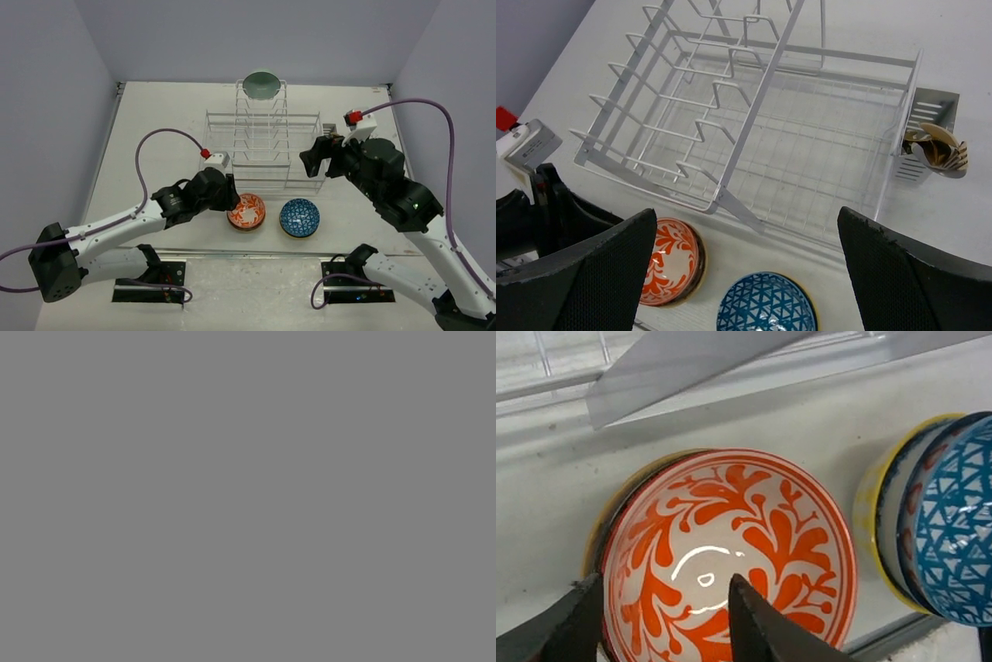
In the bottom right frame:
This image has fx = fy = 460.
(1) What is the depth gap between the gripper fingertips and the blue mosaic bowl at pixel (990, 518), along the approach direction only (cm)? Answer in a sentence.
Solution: Ignoring sideways offset, the blue mosaic bowl at pixel (990, 518) is ahead of the fingertips along the tool axis by 11.9 cm.
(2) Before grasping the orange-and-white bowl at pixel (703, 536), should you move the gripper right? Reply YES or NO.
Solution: YES
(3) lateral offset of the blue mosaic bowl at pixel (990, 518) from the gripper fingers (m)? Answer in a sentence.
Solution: In the left-right direction, the blue mosaic bowl at pixel (990, 518) is displaced from the claw by 0.205 m right.
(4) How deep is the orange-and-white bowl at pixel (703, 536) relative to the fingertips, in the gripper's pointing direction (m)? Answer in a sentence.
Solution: The gripper's remaining advance to be level with the orange-and-white bowl at pixel (703, 536) is 0.070 m.
